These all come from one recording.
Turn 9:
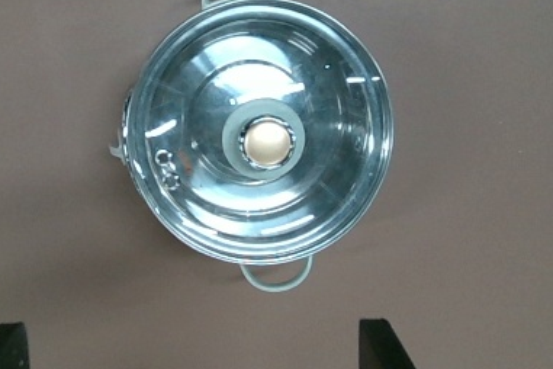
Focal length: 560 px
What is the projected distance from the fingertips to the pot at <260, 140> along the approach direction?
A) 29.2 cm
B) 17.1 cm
A
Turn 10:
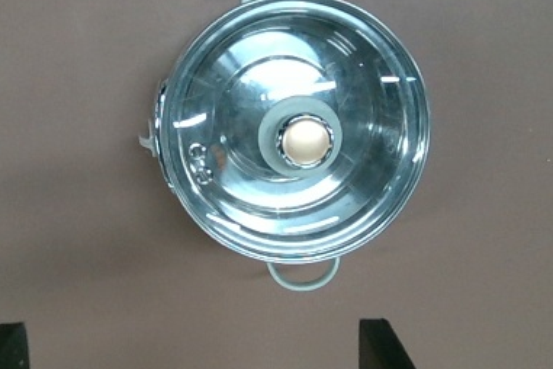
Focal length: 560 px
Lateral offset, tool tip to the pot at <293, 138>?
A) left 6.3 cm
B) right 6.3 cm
B
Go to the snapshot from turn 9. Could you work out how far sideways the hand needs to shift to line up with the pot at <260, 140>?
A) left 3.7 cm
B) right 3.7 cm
B
